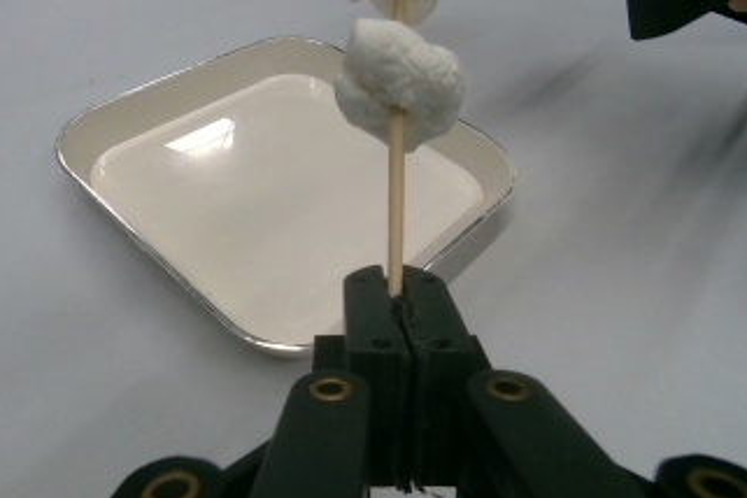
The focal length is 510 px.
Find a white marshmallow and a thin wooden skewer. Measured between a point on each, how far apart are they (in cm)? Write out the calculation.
White marshmallow: at (401, 73), depth ≈ 10.0 cm
Thin wooden skewer: at (396, 117), depth ≈ 11.2 cm
Offset across the image ≈ 0.5 cm
Depth offset = 11.2 - 10.0 = 1.2 cm
Straight-line distance = √(offset across the image² + depth offset²) = √(0.5² + 1.2²) = 1.3 cm
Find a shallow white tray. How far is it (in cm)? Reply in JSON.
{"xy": [222, 159], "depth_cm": 22.5}
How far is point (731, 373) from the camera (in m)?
0.188
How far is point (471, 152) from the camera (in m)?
0.235
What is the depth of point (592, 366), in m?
0.183
